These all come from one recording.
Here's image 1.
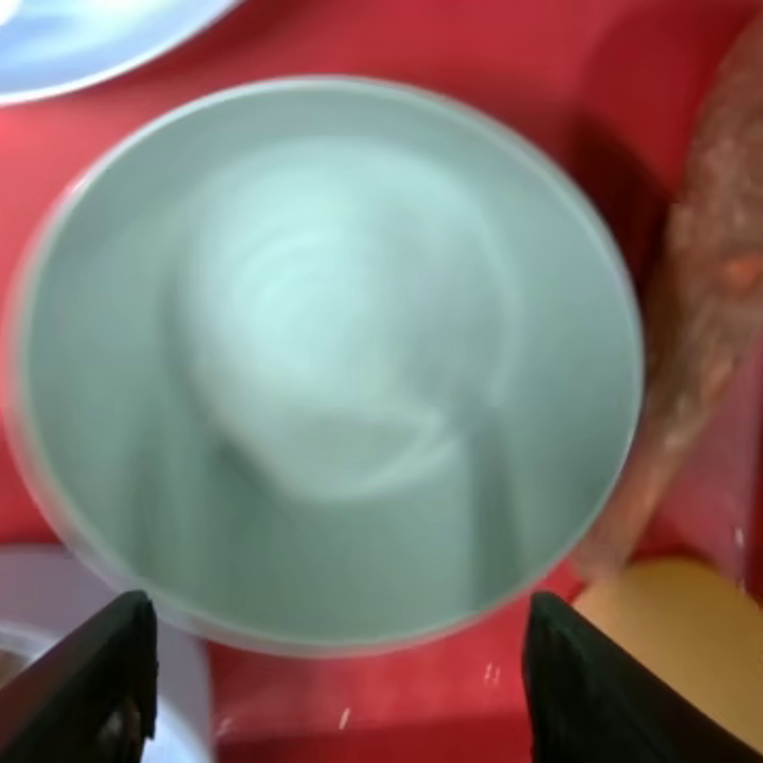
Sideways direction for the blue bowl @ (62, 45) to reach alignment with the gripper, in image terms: right.
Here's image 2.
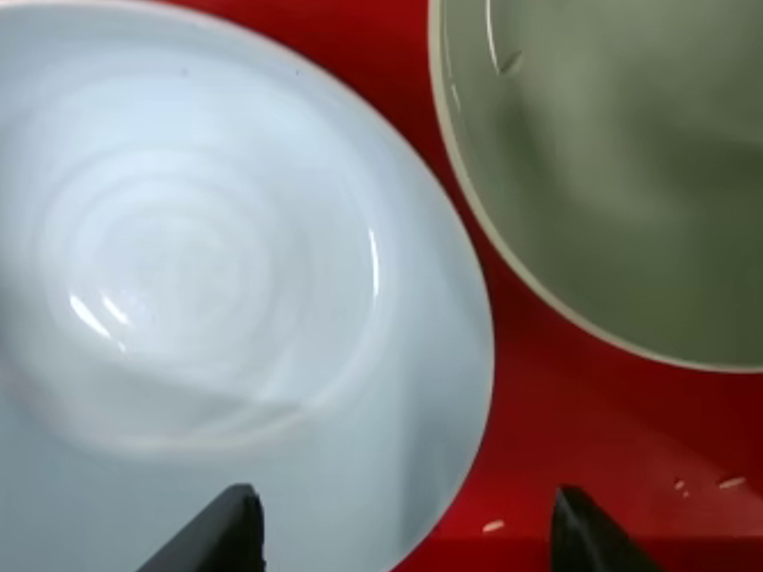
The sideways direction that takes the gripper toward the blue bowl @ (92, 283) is left.
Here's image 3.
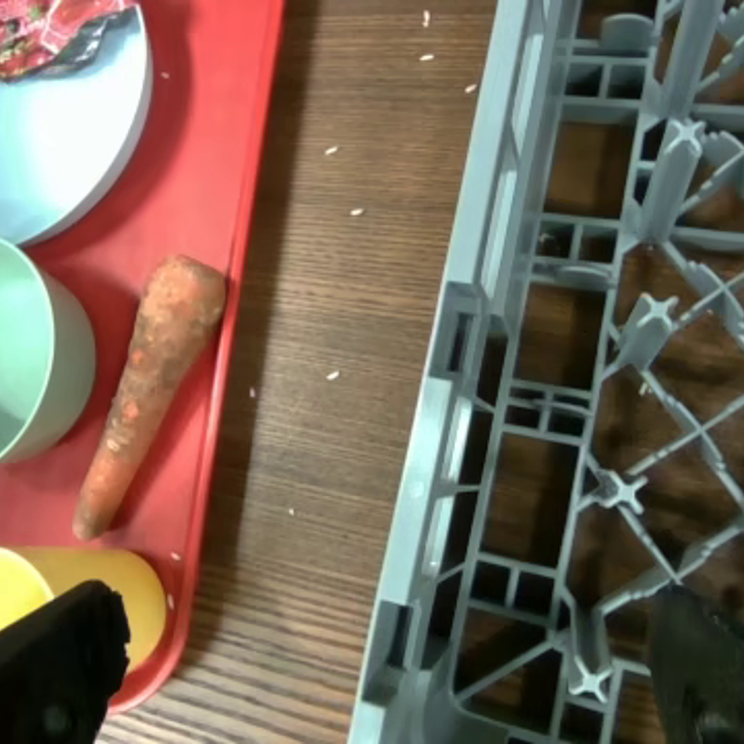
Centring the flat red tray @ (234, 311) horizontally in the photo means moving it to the right.
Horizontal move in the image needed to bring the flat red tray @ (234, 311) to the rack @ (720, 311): right.
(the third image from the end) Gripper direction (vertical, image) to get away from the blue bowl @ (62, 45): down.
